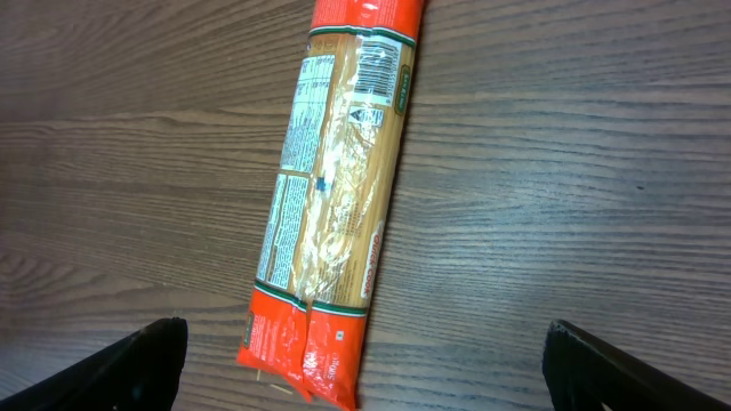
Euclidean distance to the pasta packet from fingertips ... 14.8 centimetres
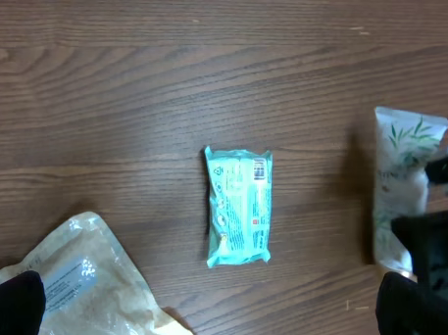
Euclidean distance to the tube seen at (x=400, y=186) from fingertips ... 32.3 centimetres
